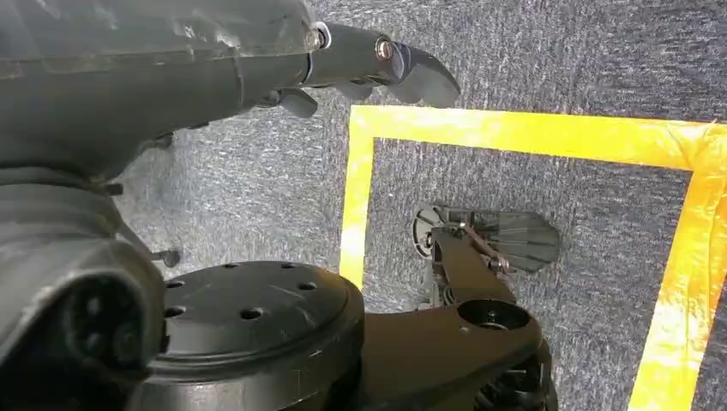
If I'm looking through this camera, how far away is the point at (401, 217)? A rough figure will do. Don't use digits.
Seventy-one centimetres

How long would a straight line from the point at (401, 217) to the point at (183, 206) be? A rough figure will do. Don't use digits.
Seventy-seven centimetres

Tell me which of the point at (564, 266) and the point at (183, 206) sits nearer to the lens.
The point at (564, 266)

How far is the point at (190, 374) from where the picture was taken? A rough figure will do. Don't use digits.
Eleven centimetres

Estimate the camera's range to the point at (660, 232). A rough figure will do. Don't use digits.
Forty-nine centimetres

